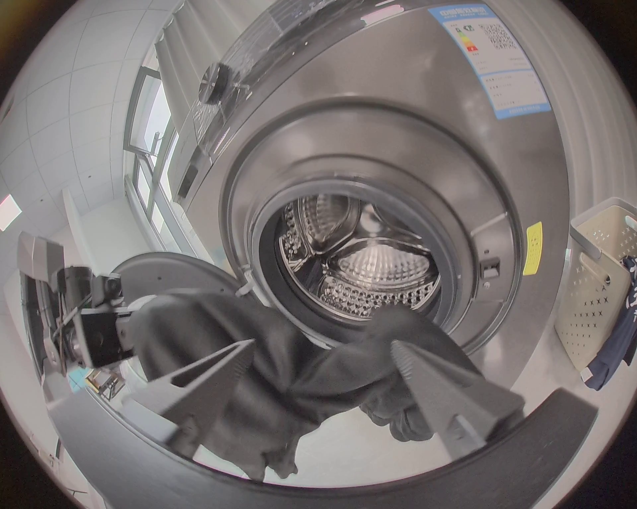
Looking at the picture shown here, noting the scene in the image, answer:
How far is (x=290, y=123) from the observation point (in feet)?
0.501

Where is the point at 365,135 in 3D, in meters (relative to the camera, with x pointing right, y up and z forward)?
(0.042, 0.108, 0.134)

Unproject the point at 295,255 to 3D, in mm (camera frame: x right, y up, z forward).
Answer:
(-79, -5, 592)

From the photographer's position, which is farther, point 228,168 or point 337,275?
point 337,275

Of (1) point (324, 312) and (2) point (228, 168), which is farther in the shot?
(1) point (324, 312)

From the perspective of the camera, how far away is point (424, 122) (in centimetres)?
10.4

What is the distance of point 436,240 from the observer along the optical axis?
14.8cm

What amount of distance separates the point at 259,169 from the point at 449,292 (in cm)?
27.9

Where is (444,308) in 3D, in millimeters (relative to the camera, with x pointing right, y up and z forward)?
(157, -68, 179)

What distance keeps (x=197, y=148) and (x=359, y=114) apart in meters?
0.244

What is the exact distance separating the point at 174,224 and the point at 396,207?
2927 millimetres

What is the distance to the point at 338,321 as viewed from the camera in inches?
14.93

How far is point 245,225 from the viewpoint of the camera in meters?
0.274

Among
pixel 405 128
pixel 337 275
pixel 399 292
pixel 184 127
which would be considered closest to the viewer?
pixel 405 128

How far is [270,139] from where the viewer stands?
17.3cm

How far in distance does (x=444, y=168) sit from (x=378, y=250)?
0.411 metres

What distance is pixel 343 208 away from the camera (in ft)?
1.663

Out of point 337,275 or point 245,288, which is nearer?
point 245,288

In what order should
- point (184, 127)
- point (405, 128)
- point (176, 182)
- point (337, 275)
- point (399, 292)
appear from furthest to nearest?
point (337, 275) > point (399, 292) > point (176, 182) > point (184, 127) > point (405, 128)

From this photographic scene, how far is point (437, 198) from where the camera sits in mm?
135

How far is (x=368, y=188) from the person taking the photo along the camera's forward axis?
6.05 inches

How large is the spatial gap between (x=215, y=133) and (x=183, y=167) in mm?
124

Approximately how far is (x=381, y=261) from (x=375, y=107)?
46.5 centimetres
